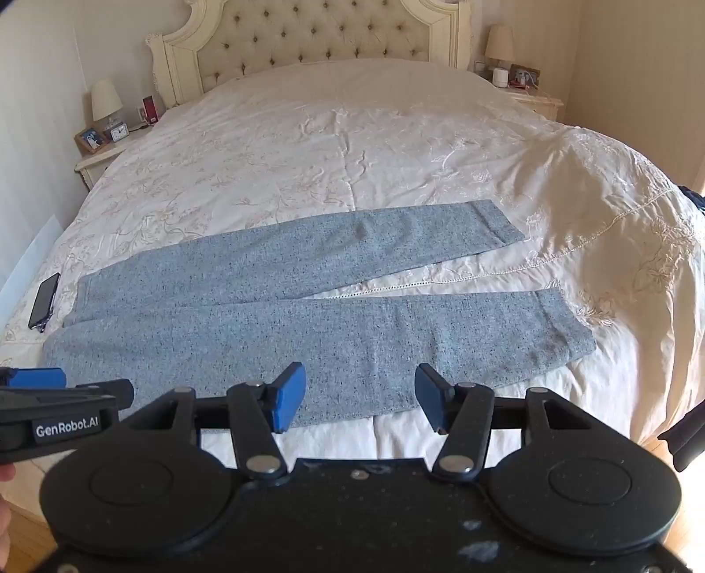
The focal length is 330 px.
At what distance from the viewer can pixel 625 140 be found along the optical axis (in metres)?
1.454

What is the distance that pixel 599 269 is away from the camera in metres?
0.470

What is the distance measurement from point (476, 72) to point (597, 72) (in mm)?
935

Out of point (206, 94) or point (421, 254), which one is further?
point (206, 94)

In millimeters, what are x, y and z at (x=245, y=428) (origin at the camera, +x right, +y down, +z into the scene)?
(-27, 32, 69)

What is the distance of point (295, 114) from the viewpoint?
1087 millimetres

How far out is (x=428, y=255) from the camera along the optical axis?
21.27 inches

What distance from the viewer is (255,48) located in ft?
4.605

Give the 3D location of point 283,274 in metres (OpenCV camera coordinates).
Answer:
(-0.127, -0.027, 0.516)

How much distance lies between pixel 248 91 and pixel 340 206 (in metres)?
1.162

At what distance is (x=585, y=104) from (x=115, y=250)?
275.4 centimetres

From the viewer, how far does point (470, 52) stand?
1.600 m

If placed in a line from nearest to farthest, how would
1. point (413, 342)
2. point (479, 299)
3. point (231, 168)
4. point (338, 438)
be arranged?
point (338, 438) < point (413, 342) < point (479, 299) < point (231, 168)

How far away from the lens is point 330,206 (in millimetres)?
636

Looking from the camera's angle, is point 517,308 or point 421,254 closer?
point 517,308

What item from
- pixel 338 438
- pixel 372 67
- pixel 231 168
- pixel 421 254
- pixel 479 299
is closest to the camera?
pixel 338 438

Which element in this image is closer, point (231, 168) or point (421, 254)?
point (421, 254)

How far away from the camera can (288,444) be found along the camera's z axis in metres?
0.332

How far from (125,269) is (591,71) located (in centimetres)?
277.4

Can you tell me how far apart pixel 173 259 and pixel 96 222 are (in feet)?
1.356

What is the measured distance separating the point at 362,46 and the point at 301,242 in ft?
5.339

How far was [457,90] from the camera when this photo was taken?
1209mm

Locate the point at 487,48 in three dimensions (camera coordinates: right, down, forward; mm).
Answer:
(811, -1577, 1592)
